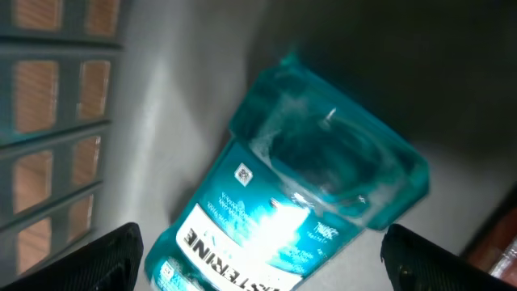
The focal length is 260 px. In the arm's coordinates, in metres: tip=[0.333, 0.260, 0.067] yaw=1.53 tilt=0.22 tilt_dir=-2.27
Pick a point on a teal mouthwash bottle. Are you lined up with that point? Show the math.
Teal mouthwash bottle: pixel (307, 218)
Going straight down, the gripper lands at: (263, 216)
Offset right in the picture ~ 0.018 m
Offset up in the picture ~ 0.002 m
Picture right, in the arm's axes = (cos(yaw), sin(yaw)) = (cos(1.53), sin(1.53)) = (0.041, 0.999)
Picture up, in the arm's axes = (-sin(yaw), cos(yaw)) = (-0.999, 0.041)
Move = offset right * picture right + offset up * picture up = 0.018 * (0.041, 0.999) + 0.002 * (-0.999, 0.041) = (-0.001, 0.018) m
Goal = tip + move = (0.333, 0.260) + (-0.001, 0.018) = (0.332, 0.278) m
Length of the move = sqrt((-0.001)**2 + 0.018**2) = 0.018 m
Lined up (within 0.02 m)? 0.018 < 0.02, so yes
